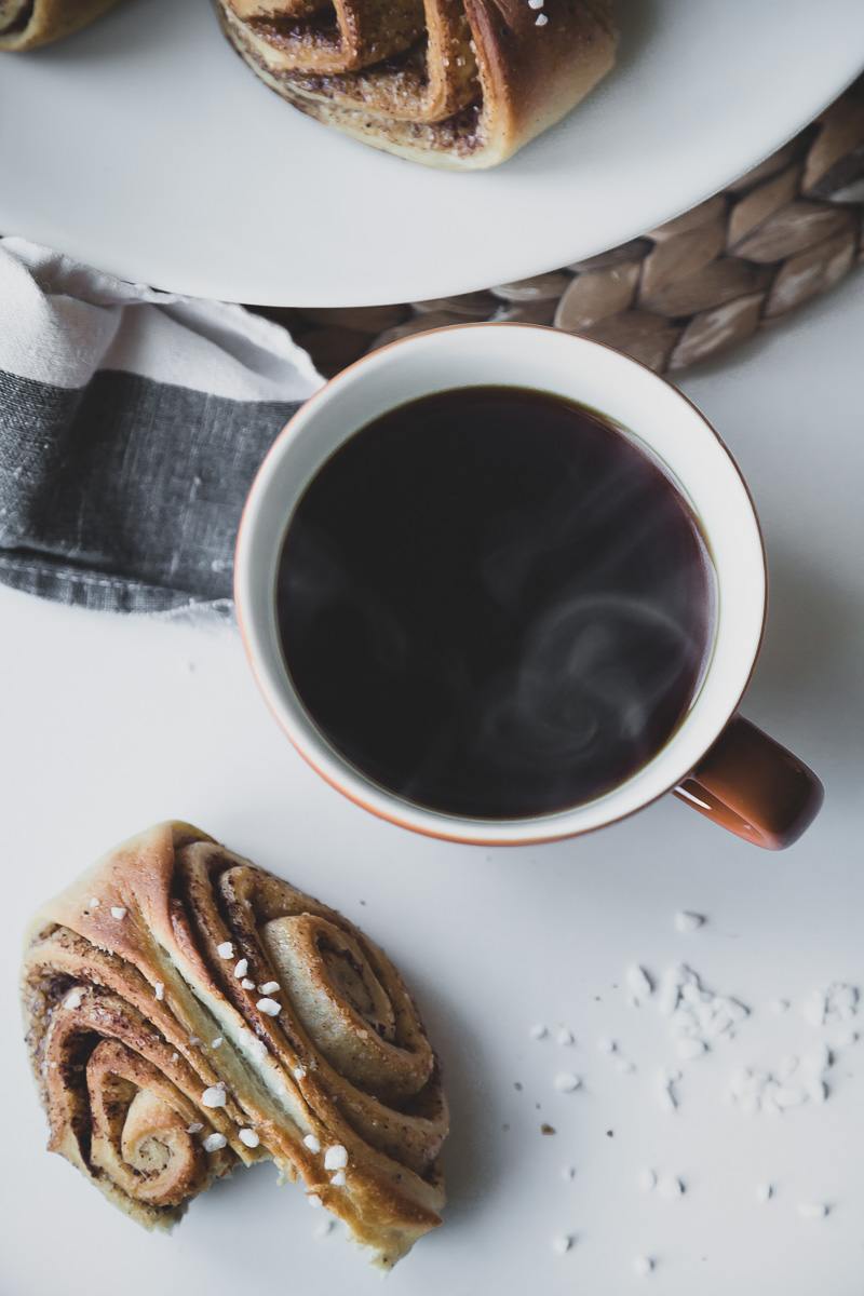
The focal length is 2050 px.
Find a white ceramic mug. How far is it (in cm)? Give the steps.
Position in the image: (696, 469)
Opposite edges: (323, 391), (815, 806)
Size in pixels = √((815 - 323)² + (806 - 391)²) = 644 px
Actual size ≈ 11.4 cm
Distance = focal length · actual size / size in pixels = 2050 · 11.4 / 644 = 36.3 cm
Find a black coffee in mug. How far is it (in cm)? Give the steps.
Position in the image: (495, 604)
Opposite edges: (300, 499), (686, 709)
Size in pixels = √((686 - 300)² + (709 - 499)²) = 439 px
Actual size ≈ 8.0 cm
Distance = focal length · actual size / size in pixels = 2050 · 8.0 / 439 = 37.4 cm
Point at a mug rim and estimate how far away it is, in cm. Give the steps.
Position in the image: (385, 795)
Opposite edges: (447, 324), (478, 845)
Size in pixels = √((478 - 447)² + (845 - 324)²) = 522 px
Actual size ≈ 9.1 cm
Distance = focal length · actual size / size in pixels = 2050 · 9.1 / 522 = 35.7 cm
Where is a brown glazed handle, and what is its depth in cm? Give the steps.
Position in the image: (754, 786)
Opposite edges: (702, 758), (812, 821)
Size in pixels = √((812 - 702)² + (821 - 758)²) = 127 px
Actual size ≈ 2.3 cm
Distance = focal length · actual size / size in pixels = 2050 · 2.3 / 127 = 37.1 cm
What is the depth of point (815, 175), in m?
0.40
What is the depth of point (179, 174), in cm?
38.4
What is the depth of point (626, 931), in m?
0.43
